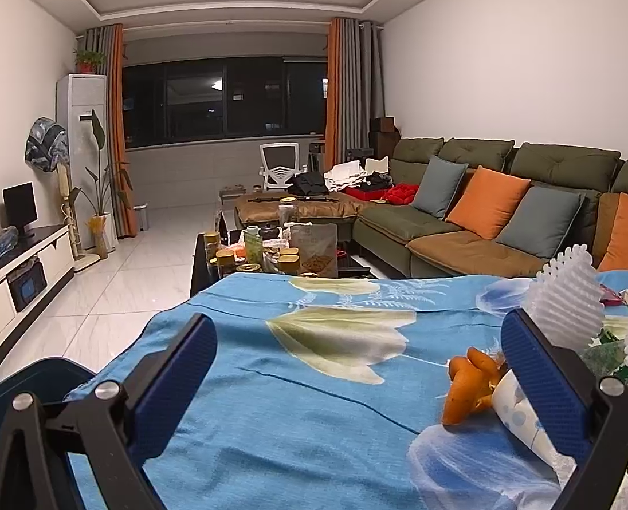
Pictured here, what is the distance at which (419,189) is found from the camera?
2394 millimetres

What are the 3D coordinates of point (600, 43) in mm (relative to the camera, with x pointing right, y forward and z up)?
(1501, 1140, 1094)

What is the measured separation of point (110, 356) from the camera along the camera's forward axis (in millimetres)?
1461

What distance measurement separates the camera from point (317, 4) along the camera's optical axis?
2994mm

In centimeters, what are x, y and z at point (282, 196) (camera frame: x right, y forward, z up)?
(-26.4, 286.1, 47.5)

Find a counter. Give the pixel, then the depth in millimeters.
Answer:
(298, 418), 245 millimeters

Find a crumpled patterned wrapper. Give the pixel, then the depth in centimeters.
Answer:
[518,409], 19.5 centimeters

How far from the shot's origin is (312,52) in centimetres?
427.2

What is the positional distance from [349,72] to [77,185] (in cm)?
305.6

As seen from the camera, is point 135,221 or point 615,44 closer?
point 615,44

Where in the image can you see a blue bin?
(39, 379)

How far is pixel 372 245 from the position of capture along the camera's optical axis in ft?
7.647

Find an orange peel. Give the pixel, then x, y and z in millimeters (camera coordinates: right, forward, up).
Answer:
(470, 386), at (111, 230, -101)

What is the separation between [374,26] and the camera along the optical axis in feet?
11.213

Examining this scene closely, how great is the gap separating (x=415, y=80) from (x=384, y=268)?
1998mm

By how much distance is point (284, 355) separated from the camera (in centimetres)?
32.7

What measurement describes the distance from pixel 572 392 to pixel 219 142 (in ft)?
15.885

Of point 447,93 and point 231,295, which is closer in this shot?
point 231,295

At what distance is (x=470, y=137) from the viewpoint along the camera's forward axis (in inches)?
94.88
